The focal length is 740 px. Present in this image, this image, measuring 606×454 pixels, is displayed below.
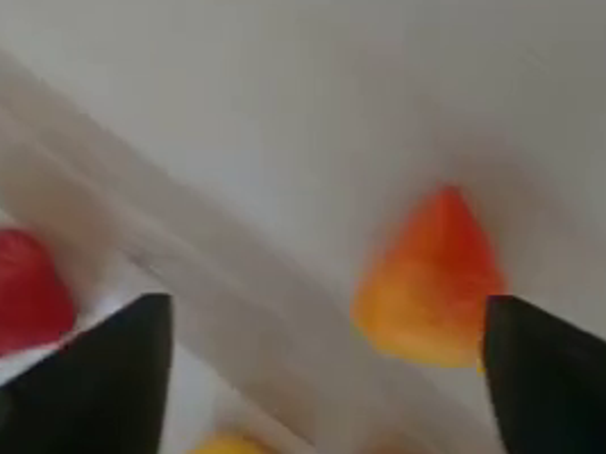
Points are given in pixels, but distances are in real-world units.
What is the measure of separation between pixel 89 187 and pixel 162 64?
0.038 meters

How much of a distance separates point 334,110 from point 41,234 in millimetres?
85

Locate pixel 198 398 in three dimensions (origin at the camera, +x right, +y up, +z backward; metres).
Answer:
(-0.028, -0.045, -0.196)

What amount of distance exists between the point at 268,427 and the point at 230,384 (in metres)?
0.015

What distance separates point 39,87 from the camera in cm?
16.8

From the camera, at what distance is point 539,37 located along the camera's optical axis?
0.450 feet

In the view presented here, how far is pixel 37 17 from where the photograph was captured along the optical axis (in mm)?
160

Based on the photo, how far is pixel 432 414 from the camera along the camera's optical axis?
0.179 metres

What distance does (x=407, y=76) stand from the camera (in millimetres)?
146

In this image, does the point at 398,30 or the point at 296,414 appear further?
the point at 296,414

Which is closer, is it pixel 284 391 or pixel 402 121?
pixel 402 121

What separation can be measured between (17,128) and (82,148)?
0.018 meters

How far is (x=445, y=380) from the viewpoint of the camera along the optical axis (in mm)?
174

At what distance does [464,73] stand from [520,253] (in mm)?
40

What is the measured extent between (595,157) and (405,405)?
7.3 centimetres

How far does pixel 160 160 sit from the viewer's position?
0.168m

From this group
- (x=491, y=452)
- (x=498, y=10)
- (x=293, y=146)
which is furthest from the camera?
(x=491, y=452)

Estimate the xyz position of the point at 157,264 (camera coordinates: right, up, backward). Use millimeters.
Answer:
(-36, -9, -181)

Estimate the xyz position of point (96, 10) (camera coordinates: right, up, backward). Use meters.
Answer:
(-0.045, 0.047, -0.156)

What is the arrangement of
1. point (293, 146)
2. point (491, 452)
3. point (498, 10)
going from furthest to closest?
point (491, 452), point (293, 146), point (498, 10)

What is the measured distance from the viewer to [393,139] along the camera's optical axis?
0.152 meters

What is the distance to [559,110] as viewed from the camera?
0.142m

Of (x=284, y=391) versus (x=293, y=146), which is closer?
(x=293, y=146)
